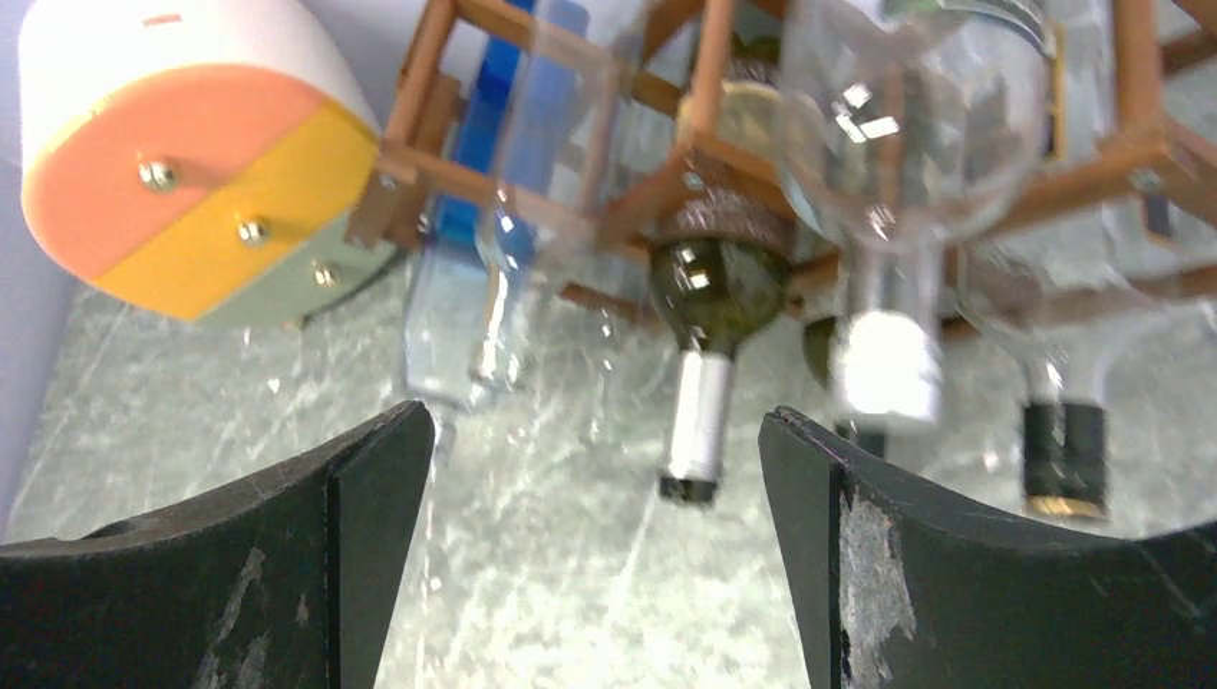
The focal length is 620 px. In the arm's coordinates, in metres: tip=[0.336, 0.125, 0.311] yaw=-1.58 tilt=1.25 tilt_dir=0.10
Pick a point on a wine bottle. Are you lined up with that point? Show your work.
Wine bottle: at (724, 243)
Spot straight below the gripper: (707, 495)
Offset right in the image ≈ 0.018 m
Offset up in the image ≈ 0.113 m
Image right, in the arm's axes = (cos(yaw), sin(yaw)) = (cos(-1.58), sin(-1.58)) = (-0.009, -1.000)
Image up, in the arm's axes = (-sin(yaw), cos(yaw)) = (1.000, -0.009)
Move = offset right × image right + offset up × image up = 0.018 × (-0.009, -1.000) + 0.113 × (1.000, -0.009) = (0.113, -0.019) m
Target = tip + move = (0.336, 0.125) + (0.113, -0.019) = (0.449, 0.106) m
Length of the move = √(0.113² + (-0.019)²) = 0.115 m
Lined up (within 0.02 m)? 0.115 ≥ 0.02, so no
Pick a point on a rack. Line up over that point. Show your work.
Rack: at (1156, 164)
Spot straight below the gripper: (707, 495)
Offset right in the image ≈ 0.164 m
Offset up in the image ≈ 0.090 m
Image right, in the arm's axes = (cos(yaw), sin(yaw)) = (cos(-1.58), sin(-1.58)) = (-0.009, -1.000)
Image up, in the arm's axes = (-sin(yaw), cos(yaw)) = (1.000, -0.009)
Move = offset right × image right + offset up × image up = 0.164 × (-0.009, -1.000) + 0.090 × (1.000, -0.009) = (0.089, -0.165) m
Target = tip + move = (0.336, 0.125) + (0.089, -0.165) = (0.425, -0.040) m
Length of the move = √(0.089² + (-0.165)²) = 0.187 m
Lined up before the move (within 0.02 m)? 0.187 ≥ 0.02, so no
